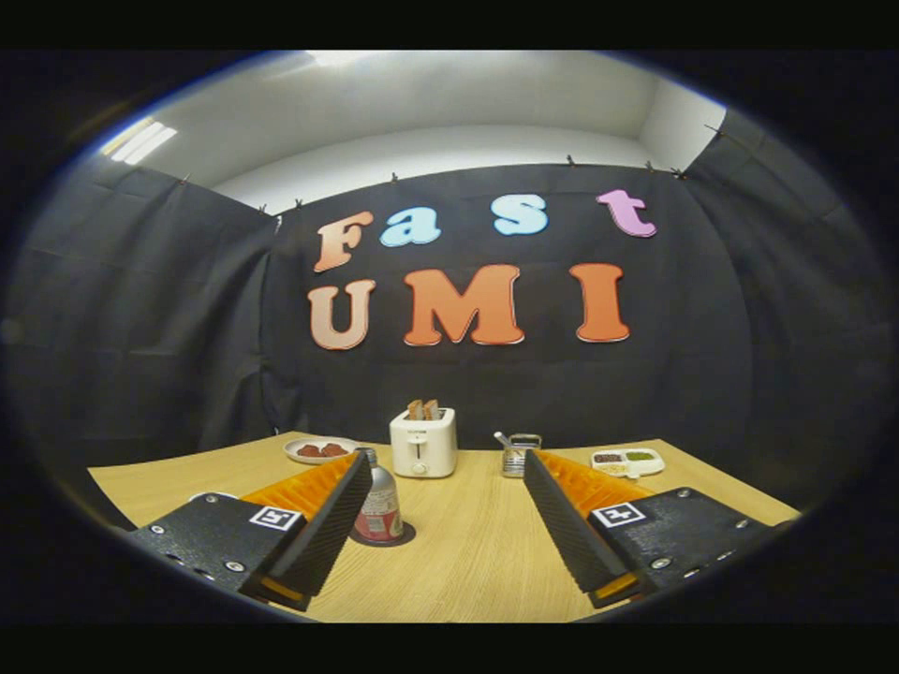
Q: Someone wants to drag the white toaster at x=424, y=442 to the white divided dish at x=627, y=460. Do they drag it right or left in the picture?
A: Right
Q: What camera-frame translation would place the small bottle at x=379, y=501 exactly where the white toaster at x=424, y=442 is (left/right, up/down, forward/back)?
A: 2.0 inches right, then 0.3 inches up, then 11.1 inches forward
Q: Can you tell me if the white toaster at x=424, y=442 is narrow enough for a gripper that opens to 3 inches?
A: No
